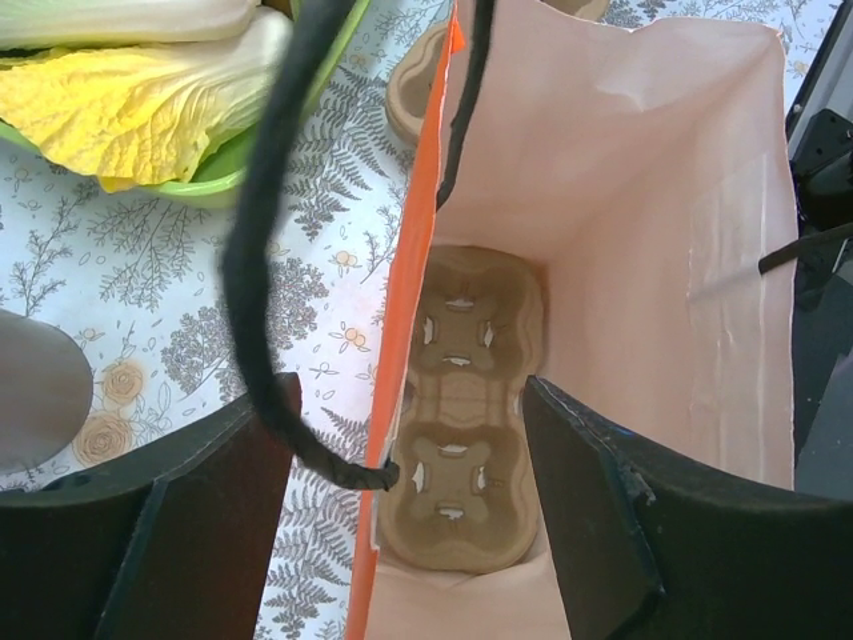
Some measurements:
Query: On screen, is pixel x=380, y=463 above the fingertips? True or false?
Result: false
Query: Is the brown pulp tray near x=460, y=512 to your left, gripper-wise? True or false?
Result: false
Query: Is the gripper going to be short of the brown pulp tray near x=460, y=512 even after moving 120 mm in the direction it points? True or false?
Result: false
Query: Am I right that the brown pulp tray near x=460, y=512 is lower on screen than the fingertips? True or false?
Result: true
